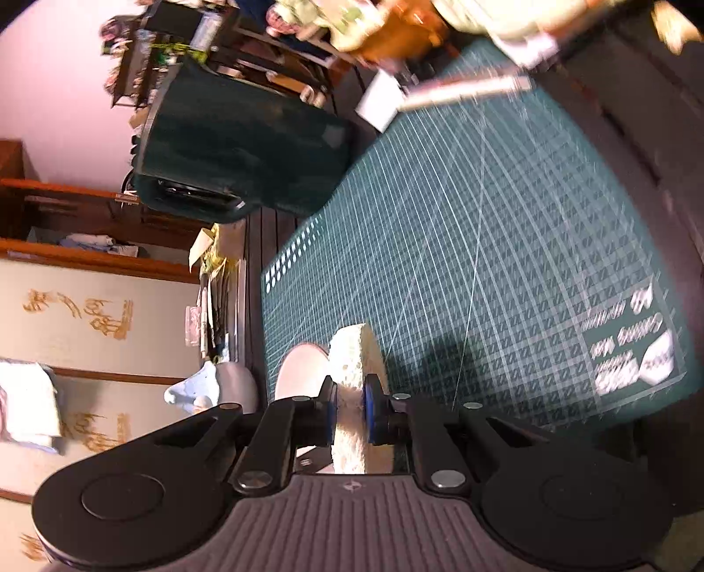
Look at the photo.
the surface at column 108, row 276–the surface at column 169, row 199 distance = 1.69 m.
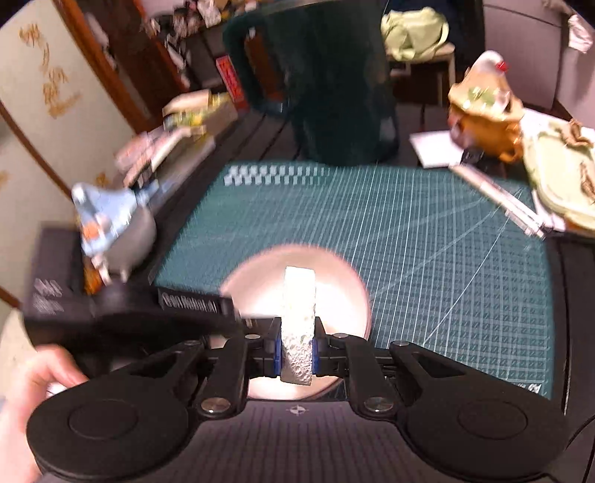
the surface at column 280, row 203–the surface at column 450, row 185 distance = 0.21 m.
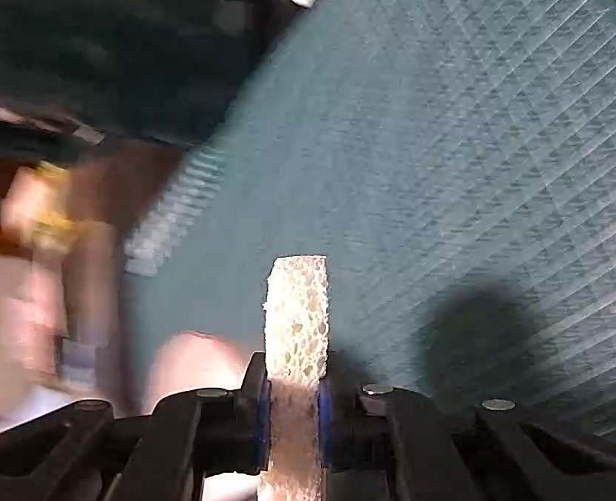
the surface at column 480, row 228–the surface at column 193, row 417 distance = 0.16 m.
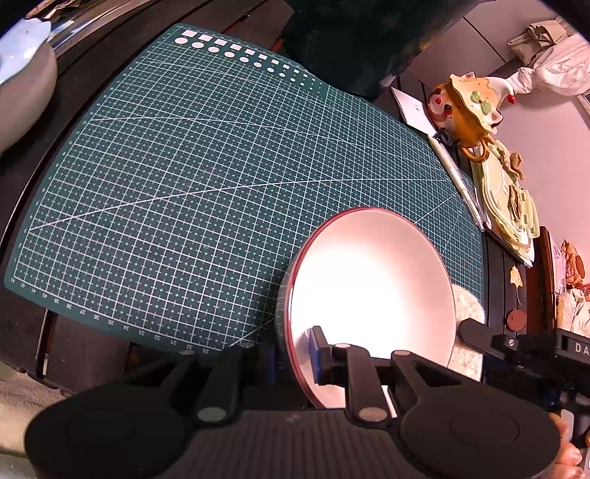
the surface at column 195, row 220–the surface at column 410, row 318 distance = 0.16 m.
